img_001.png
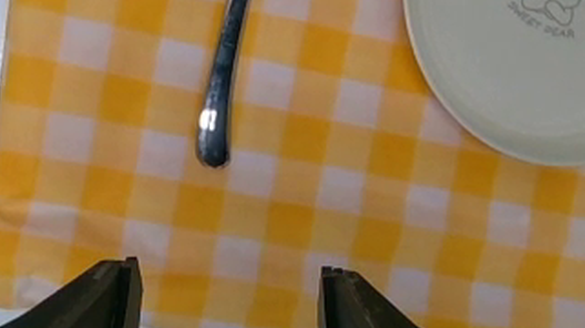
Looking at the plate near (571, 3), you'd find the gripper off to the left in this shot.
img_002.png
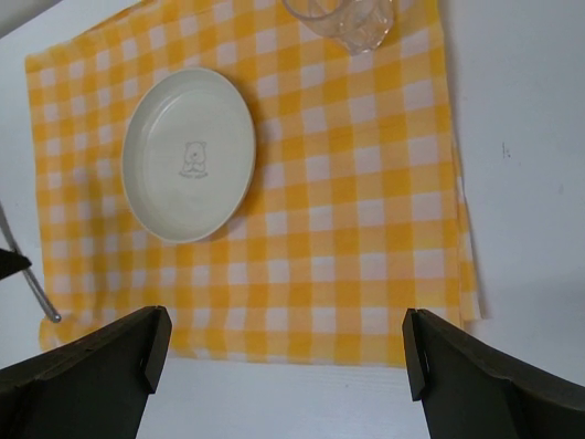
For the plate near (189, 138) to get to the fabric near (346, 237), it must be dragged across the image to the right.
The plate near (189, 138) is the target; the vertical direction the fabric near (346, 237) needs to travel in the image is up.
